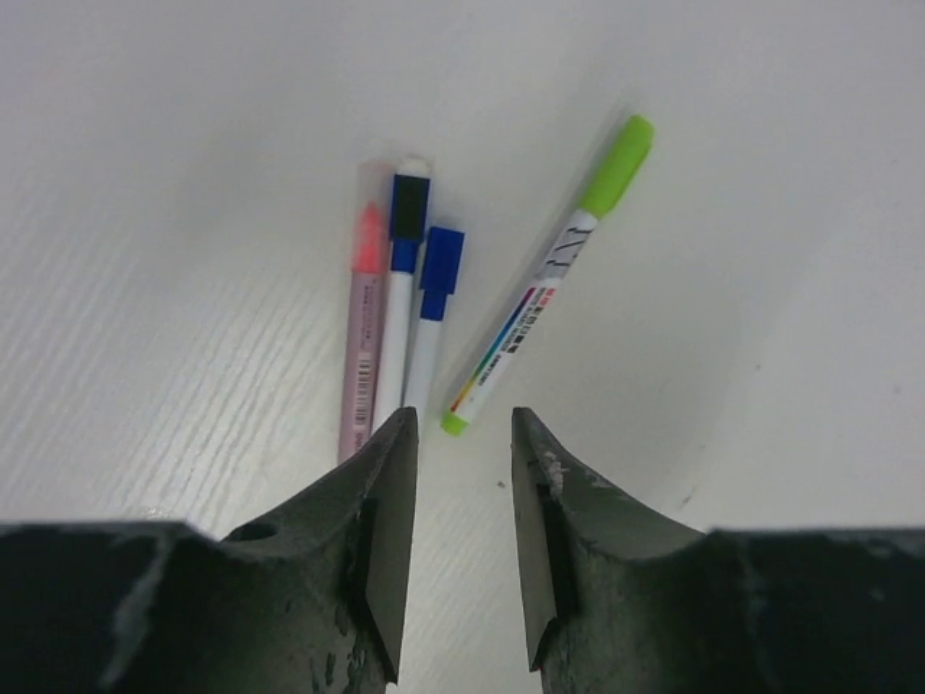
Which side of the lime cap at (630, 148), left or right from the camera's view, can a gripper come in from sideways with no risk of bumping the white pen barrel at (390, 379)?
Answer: right
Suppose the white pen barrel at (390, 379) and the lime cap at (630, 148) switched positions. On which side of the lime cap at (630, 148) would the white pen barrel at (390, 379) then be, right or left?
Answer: right
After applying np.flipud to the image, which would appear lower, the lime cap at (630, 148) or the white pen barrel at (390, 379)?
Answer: the lime cap
